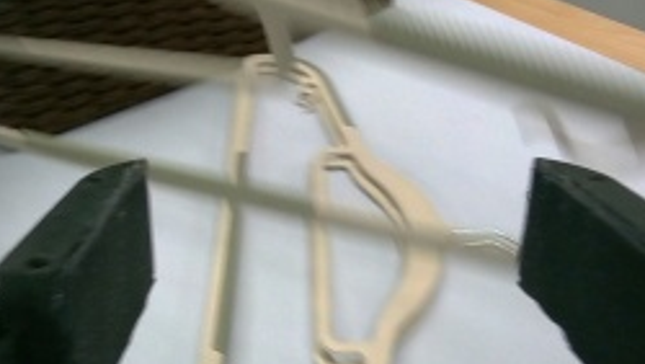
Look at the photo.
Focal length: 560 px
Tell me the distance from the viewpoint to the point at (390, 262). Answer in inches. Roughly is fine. About 13 inches
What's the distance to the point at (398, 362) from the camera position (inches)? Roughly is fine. About 11 inches
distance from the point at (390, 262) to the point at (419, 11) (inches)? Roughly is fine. About 12 inches
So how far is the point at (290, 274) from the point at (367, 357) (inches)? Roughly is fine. About 3 inches
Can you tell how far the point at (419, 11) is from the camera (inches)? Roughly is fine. About 21 inches
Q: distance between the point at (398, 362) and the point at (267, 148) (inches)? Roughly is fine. About 7 inches
